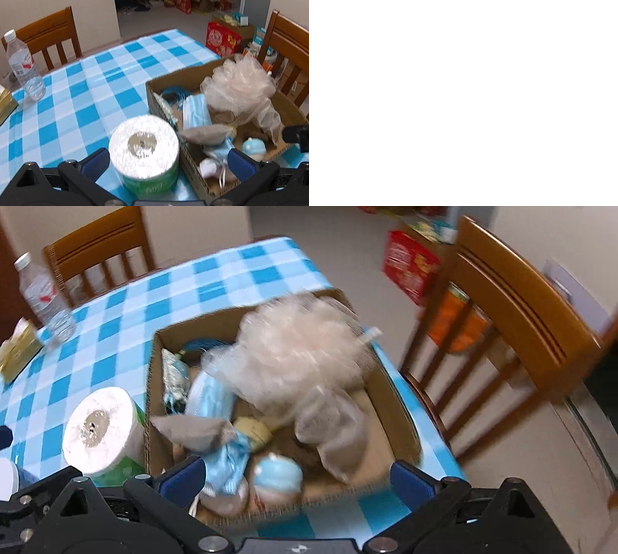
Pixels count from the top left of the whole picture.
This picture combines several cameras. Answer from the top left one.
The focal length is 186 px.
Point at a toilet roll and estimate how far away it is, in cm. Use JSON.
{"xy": [143, 150], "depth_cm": 24.1}
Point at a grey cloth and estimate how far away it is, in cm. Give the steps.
Pixel: (203, 134)
Opposite edges: (205, 125), (207, 145)
Span in pixels = sqrt((207 - 205)**2 + (145 - 125)**2) = 20 px
Real span ~ 3.2 cm
Depth = focal length * real span / span in pixels = 186 * 3.2 / 20 = 29.8 cm
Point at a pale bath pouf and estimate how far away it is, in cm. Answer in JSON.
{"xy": [238, 83], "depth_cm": 30.2}
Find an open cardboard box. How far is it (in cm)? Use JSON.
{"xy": [171, 78], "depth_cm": 38.7}
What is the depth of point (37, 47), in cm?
70.1
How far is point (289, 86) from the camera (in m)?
0.651
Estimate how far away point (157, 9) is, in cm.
311.4
